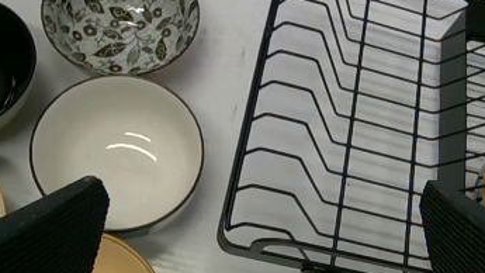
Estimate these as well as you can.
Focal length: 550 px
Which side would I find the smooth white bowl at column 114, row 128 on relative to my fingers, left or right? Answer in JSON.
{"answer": "left"}
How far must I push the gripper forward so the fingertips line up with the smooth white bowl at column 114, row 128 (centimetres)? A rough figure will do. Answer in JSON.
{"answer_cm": 18}
